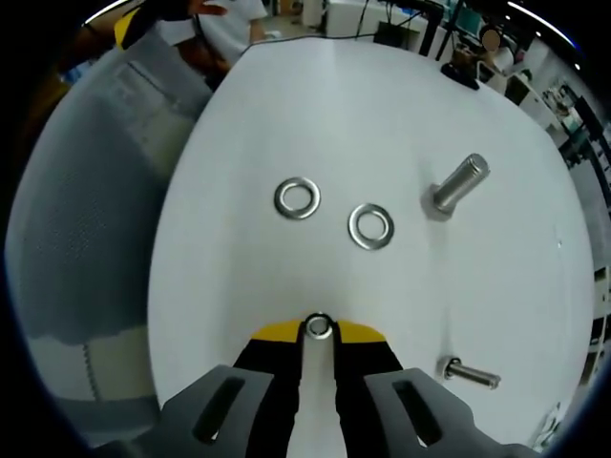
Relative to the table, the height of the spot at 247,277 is 0.0 in.
